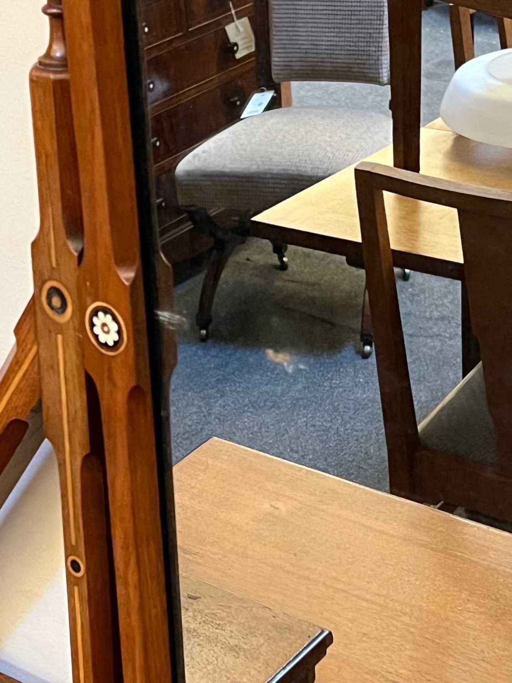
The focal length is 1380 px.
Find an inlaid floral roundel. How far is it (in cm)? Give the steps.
Pixel: (105, 328)
Edge pixels: (94, 304), (117, 352)
Span in the image = √((117 − 94)² + (352 − 304)²) = 53 px
Actual span ≈ 3.0 cm
Distance = focal length × actual span / span in the image = 1380 × 3.0 / 53 = 78.1 cm
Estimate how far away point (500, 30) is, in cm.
109.5
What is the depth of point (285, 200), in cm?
105.0
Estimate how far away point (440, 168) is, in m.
1.149
